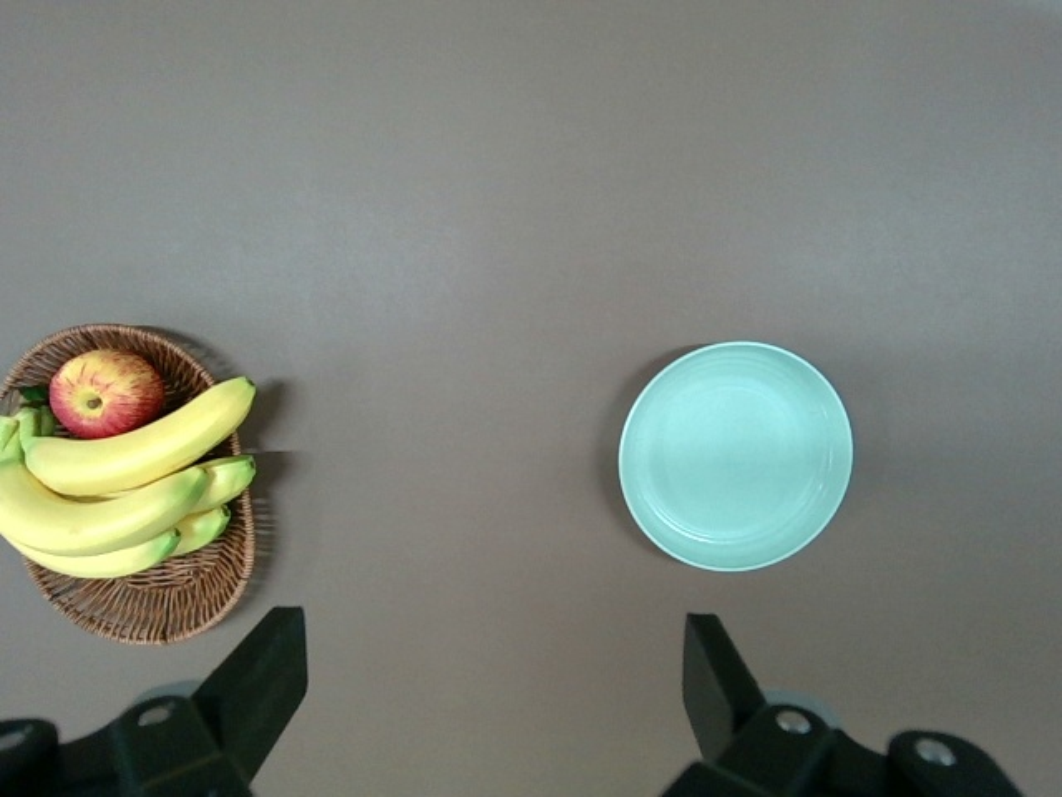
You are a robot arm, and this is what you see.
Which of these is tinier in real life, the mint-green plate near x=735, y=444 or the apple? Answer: The apple.
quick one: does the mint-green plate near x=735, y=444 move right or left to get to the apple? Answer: Left.
